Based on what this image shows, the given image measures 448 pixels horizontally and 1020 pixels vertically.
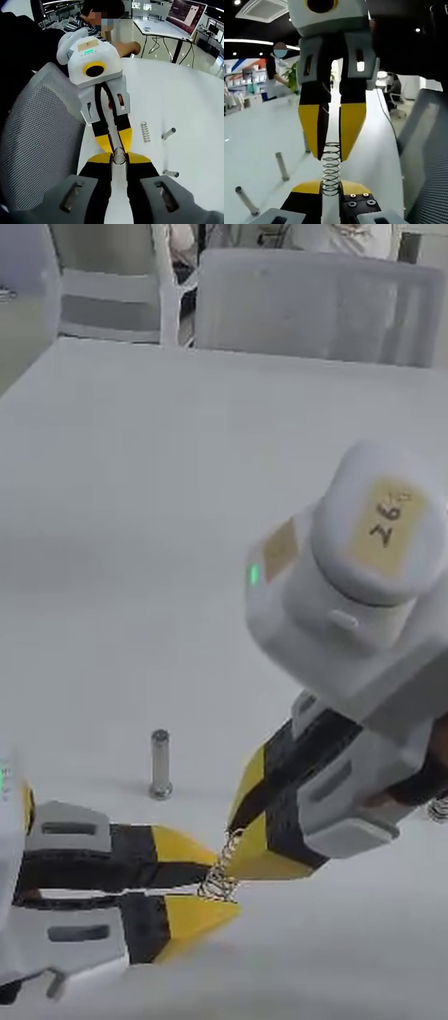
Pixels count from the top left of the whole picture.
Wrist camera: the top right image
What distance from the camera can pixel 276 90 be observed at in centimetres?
147.9

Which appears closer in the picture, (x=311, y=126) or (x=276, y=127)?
(x=311, y=126)

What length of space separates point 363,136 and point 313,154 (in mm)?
278

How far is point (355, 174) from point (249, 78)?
4791 millimetres

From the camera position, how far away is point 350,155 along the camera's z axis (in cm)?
27.1

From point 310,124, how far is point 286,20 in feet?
12.821

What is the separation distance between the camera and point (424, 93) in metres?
0.262

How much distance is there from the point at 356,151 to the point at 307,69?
0.763 feet

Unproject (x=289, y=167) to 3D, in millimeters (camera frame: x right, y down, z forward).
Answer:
(-99, 116, 233)

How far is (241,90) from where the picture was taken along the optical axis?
3337 millimetres

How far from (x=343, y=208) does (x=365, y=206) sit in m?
0.014

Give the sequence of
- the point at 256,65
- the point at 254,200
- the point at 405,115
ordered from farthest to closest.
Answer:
the point at 256,65, the point at 405,115, the point at 254,200

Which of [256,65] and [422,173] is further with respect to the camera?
[256,65]

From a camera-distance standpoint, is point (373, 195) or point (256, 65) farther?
point (256, 65)

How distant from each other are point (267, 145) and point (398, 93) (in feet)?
10.867

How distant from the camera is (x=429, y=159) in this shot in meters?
0.173

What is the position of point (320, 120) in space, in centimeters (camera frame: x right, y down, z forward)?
(-1.3, 0.8, 10.7)

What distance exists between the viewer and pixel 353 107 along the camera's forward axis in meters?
0.097

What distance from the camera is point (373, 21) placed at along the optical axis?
0.166 meters

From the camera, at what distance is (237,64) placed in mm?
3290

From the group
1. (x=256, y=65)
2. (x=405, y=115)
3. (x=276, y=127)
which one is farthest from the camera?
(x=256, y=65)

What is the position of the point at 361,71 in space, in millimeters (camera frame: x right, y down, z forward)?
(22, -36, 105)

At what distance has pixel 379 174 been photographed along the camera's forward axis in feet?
0.669
